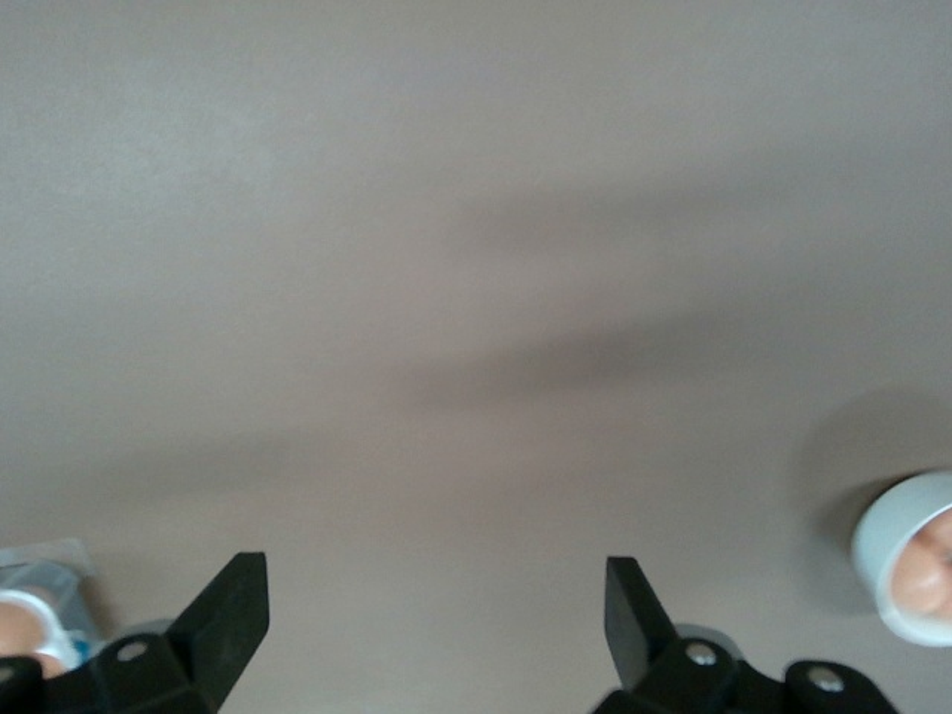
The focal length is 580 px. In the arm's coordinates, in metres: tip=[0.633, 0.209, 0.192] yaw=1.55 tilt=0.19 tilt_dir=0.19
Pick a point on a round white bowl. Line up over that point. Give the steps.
Round white bowl: pixel (911, 558)
Going straight down, the gripper lands at: (445, 364)
Error right in the picture ≈ 0.295 m
Error up in the picture ≈ -0.128 m
Picture right, in the arm's axes = (cos(yaw), sin(yaw)) = (cos(1.55), sin(1.55)) = (0.021, 1.000)
Picture up, in the arm's axes = (-sin(yaw), cos(yaw)) = (-1.000, 0.021)
Move = error right × picture right + error up × picture up = 0.295 × (0.021, 1.000) + (-0.128) × (-1.000, 0.021) = (0.134, 0.292) m
Target = tip + move = (0.633, 0.209) + (0.134, 0.292) = (0.767, 0.501) m
Distance to move = √(0.134² + 0.292²) = 0.321 m
Lined up before the move (within 0.02 m)? 0.321 ≥ 0.02, so no
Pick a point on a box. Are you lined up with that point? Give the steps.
Box: pixel (37, 595)
Going straight down, the gripper lands at: (445, 364)
Error right in the picture ≈ -0.259 m
Error up in the picture ≈ -0.138 m
Picture right, in the arm's axes = (cos(yaw), sin(yaw)) = (cos(1.55), sin(1.55)) = (0.021, 1.000)
Picture up, in the arm's axes = (-sin(yaw), cos(yaw)) = (-1.000, 0.021)
Move = error right × picture right + error up × picture up = -0.259 × (0.021, 1.000) + (-0.138) × (-1.000, 0.021) = (0.133, -0.262) m
Target = tip + move = (0.633, 0.209) + (0.133, -0.262) = (0.766, -0.053) m
Distance to move = √(0.133² + (-0.262)²) = 0.294 m
Lined up (within 0.02 m)? 0.294 ≥ 0.02, so no
